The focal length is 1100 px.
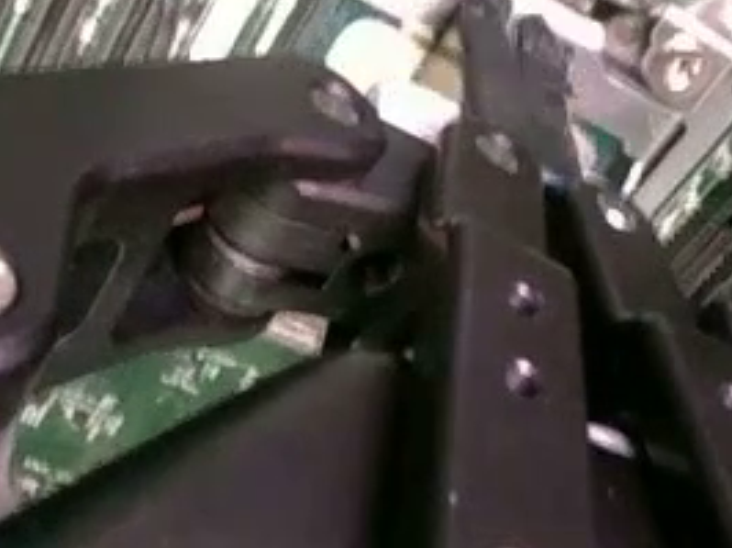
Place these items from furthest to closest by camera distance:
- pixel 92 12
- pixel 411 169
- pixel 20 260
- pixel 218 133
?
pixel 92 12
pixel 411 169
pixel 218 133
pixel 20 260

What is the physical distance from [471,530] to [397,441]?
15mm

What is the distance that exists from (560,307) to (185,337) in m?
0.038

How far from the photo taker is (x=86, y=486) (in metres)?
0.068

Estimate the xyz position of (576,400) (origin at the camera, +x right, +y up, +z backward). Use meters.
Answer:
(0.016, -0.009, -0.083)

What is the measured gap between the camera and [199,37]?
156 mm

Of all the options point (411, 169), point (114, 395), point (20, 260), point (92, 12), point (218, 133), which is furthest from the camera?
point (114, 395)

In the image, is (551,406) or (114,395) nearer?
(551,406)

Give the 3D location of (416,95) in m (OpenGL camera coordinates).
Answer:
(0.006, 0.023, -0.136)

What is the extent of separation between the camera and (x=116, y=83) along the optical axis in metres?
0.096

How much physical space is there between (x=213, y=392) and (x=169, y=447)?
0.430 feet

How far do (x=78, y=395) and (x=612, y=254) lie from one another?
4.77 inches

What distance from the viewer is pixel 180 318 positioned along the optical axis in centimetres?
10.8

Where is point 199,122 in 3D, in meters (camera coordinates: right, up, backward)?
(-0.015, 0.014, -0.097)

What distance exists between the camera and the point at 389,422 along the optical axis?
0.270 ft

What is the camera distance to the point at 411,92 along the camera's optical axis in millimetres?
136

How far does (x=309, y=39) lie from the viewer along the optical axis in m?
0.154

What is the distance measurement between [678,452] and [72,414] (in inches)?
5.62

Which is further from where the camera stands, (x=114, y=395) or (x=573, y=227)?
(x=114, y=395)

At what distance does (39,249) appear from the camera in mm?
75

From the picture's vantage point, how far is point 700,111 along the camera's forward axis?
0.529 feet

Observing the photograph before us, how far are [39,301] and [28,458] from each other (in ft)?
0.500

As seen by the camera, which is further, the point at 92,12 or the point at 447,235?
the point at 92,12
